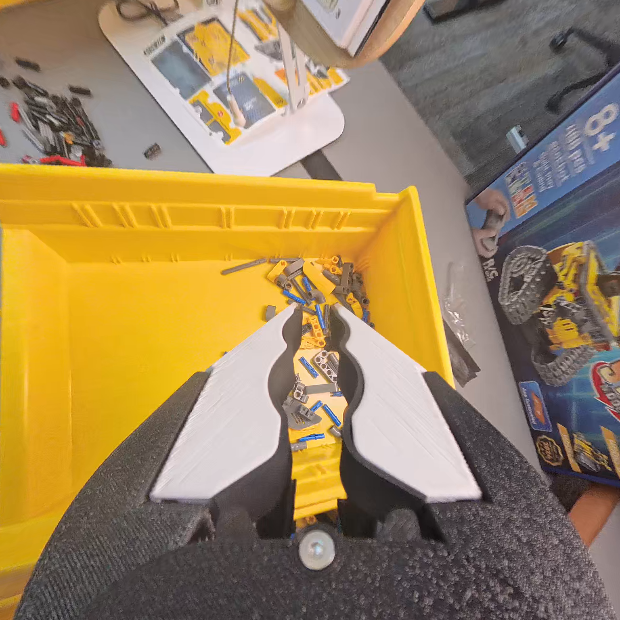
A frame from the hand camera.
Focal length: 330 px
The spot at pixel (226, 455) is how far from the camera (mm)? Return JSON.
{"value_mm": 68}

The spot at pixel (146, 407) is how far from the camera (mm)? Return JSON.
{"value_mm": 264}

The spot at pixel (16, 574) is how far from the camera (mm)? Return JSON.
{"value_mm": 148}

The spot at pixel (196, 602) is how far from the camera (mm)? Return JSON.
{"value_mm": 42}

The spot at pixel (206, 209) is how far from the camera (mm)? Return JSON.
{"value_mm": 246}

